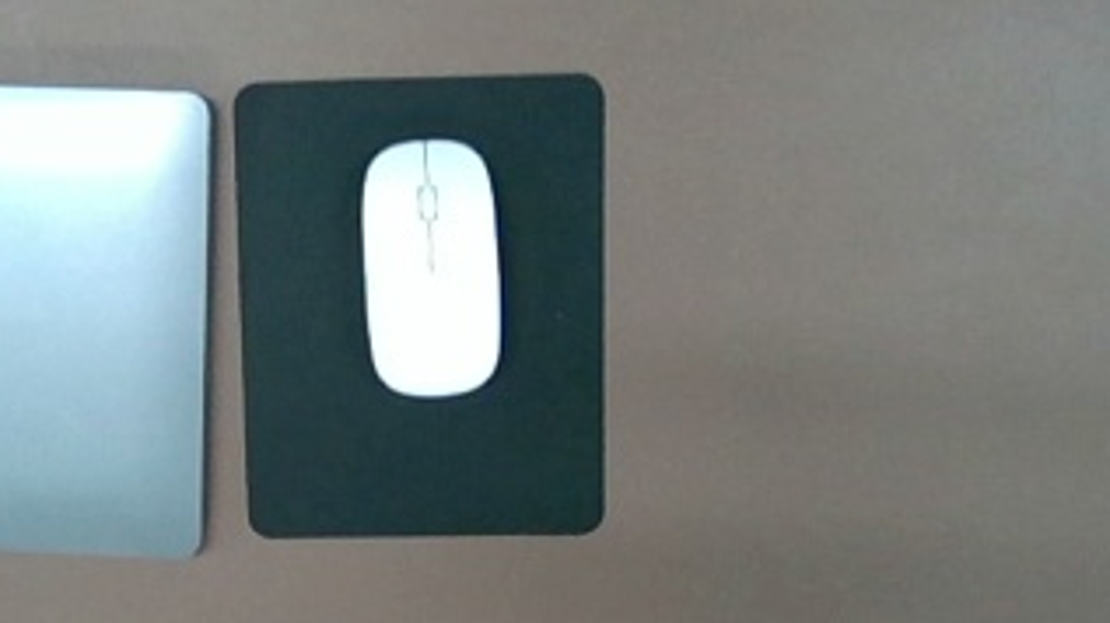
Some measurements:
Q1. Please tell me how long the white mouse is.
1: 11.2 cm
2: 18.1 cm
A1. 1

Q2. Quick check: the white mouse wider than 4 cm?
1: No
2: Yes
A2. 2

